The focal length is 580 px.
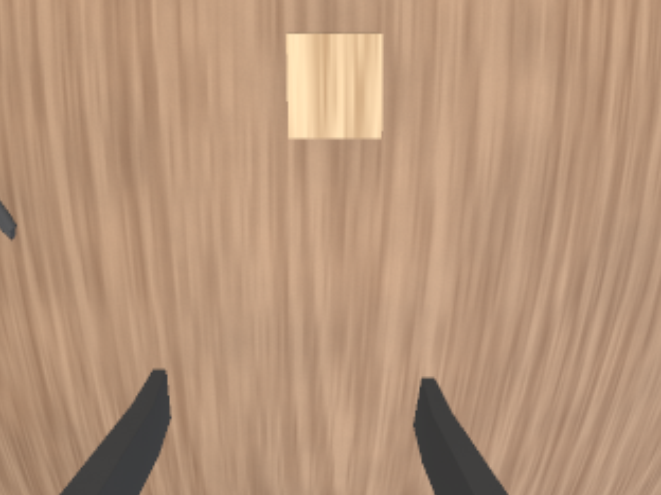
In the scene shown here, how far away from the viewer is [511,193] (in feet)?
0.682

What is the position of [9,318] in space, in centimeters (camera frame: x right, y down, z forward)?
(-13.9, 3.2, 22.4)

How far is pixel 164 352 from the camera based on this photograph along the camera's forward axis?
23.0 cm

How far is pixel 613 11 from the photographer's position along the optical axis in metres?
0.182

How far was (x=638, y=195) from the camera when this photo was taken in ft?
0.688

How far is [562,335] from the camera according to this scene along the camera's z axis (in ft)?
0.763

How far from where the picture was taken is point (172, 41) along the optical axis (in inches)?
7.22

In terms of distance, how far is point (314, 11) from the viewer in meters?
0.182

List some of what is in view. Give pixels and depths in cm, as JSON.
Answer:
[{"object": "block", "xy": [335, 83], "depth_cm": 17.4}]

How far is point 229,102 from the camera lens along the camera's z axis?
0.632ft
